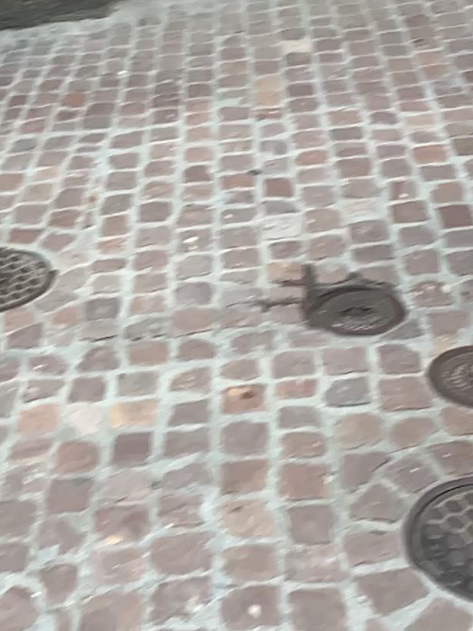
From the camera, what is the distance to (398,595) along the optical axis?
2.01 metres

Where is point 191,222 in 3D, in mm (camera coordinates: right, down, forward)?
(-113, -235, 3065)

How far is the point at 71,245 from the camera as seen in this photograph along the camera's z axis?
3043 mm

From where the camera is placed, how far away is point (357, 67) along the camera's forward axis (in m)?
3.74

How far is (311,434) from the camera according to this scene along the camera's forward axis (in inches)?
93.1

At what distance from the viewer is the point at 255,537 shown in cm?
215

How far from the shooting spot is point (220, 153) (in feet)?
11.0

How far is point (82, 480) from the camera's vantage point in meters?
2.32

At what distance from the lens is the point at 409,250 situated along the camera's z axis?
113 inches

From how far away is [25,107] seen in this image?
3.75m

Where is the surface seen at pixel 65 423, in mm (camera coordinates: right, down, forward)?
(-345, 216, 2469)
